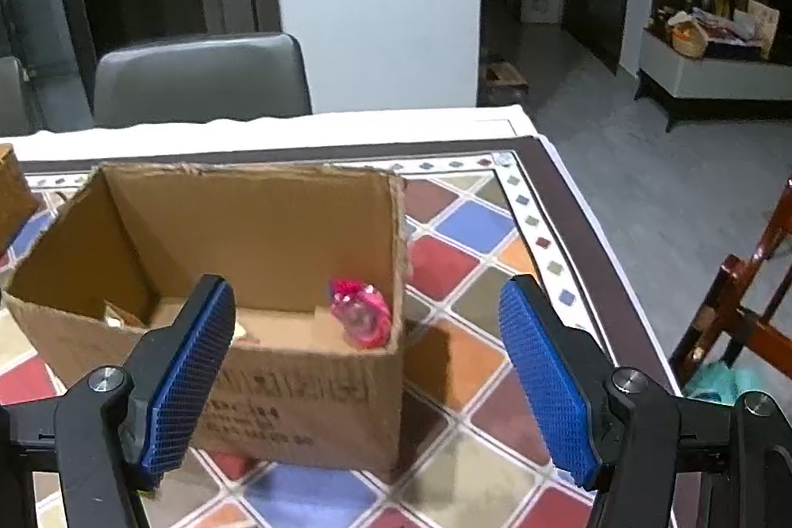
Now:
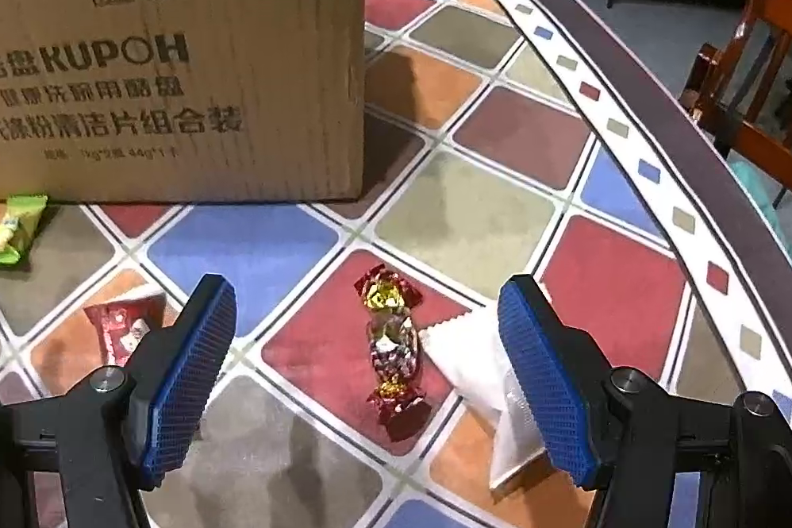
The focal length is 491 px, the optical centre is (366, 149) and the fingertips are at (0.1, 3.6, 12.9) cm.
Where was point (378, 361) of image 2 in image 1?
out of view
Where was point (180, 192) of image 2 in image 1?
[267, 456]
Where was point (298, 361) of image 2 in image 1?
out of view
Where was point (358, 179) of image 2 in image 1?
[394, 455]
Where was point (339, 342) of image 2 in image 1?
out of view
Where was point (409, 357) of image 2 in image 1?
out of view
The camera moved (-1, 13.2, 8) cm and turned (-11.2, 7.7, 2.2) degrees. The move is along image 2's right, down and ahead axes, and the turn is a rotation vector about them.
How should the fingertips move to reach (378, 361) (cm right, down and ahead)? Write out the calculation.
Match in image 1: out of view, so can't triangulate
Depth by eye ≈ 15.8 cm
Right of the camera ≈ 0.4 cm
Down from the camera ≈ 7.3 cm
Offset = (right, down, depth) − fingertips = (0.4, 7.3, 15.8) − (0.1, 3.6, 12.9) = (0.3, 3.7, 2.9) cm
Would the fingertips close on that exact spot? no
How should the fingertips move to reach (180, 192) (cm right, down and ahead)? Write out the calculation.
Match in image 1: (267, 456)
Lens distortion: too large to triangulate
Depth by eye ≈ 21.6 cm
Right of the camera ≈ -8.7 cm
Down from the camera ≈ 2.0 cm
Offset = (right, down, depth) − fingertips = (-8.7, 2.0, 21.6) − (0.1, 3.6, 12.9) = (-8.8, -1.6, 8.7) cm
Would the fingertips close on that exact spot? no
